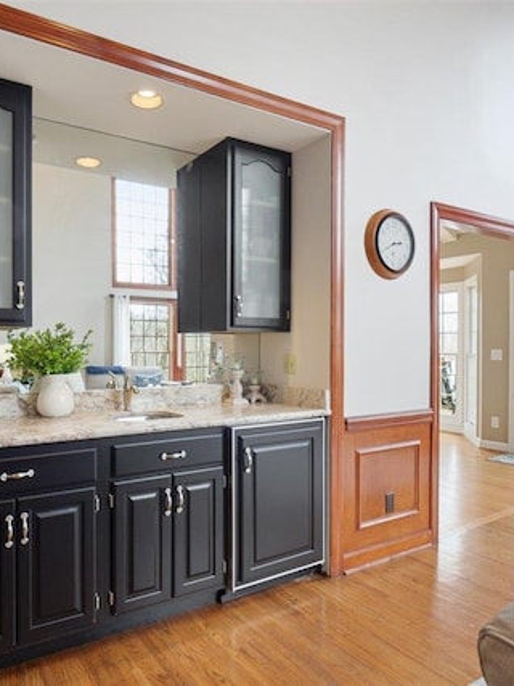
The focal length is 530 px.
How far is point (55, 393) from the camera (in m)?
2.549
